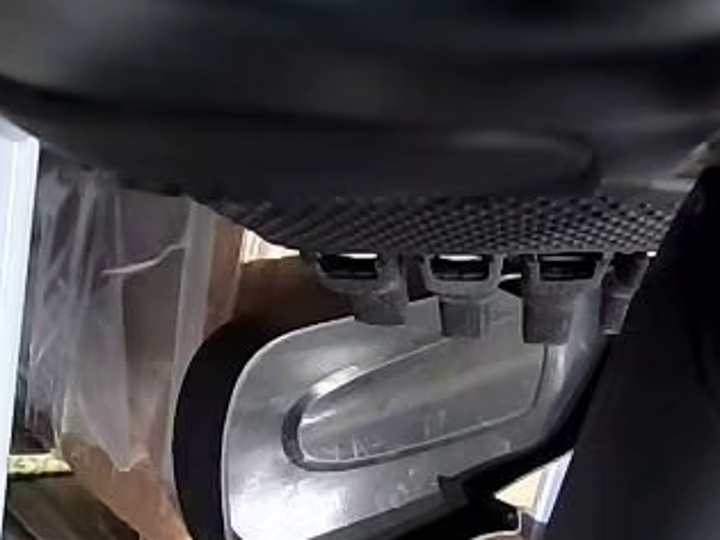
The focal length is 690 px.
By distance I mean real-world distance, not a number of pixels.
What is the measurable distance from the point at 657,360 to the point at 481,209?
0.029 m

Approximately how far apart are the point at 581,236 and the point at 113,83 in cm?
5.7

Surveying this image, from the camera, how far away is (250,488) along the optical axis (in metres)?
0.316

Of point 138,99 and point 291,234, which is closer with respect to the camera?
point 138,99

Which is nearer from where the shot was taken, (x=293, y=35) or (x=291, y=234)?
(x=293, y=35)

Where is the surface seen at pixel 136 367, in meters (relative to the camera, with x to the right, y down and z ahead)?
(-0.103, 0.048, 0.358)

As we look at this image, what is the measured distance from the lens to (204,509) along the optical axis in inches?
11.53

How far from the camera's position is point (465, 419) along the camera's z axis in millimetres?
373

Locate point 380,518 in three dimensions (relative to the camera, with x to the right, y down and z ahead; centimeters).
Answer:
(0.9, 13.1, 35.9)

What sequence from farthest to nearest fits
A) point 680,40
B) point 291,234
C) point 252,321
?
point 252,321, point 291,234, point 680,40

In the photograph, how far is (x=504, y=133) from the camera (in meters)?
0.063

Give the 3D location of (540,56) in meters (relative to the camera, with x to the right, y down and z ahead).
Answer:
(0.014, -0.016, 0.056)

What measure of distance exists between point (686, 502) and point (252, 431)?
0.261 metres

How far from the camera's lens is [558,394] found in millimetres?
408

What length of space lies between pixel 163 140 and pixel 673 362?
0.178ft

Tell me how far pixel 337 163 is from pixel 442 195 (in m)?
0.014

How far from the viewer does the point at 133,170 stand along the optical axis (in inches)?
3.01

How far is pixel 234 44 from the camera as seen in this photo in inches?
2.35

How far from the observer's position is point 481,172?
0.231ft

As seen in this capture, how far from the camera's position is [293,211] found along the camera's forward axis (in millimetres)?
92

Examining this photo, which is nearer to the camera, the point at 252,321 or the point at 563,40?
the point at 563,40

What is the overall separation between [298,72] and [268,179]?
0.014 meters

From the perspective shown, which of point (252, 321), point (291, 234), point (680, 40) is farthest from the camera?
point (252, 321)
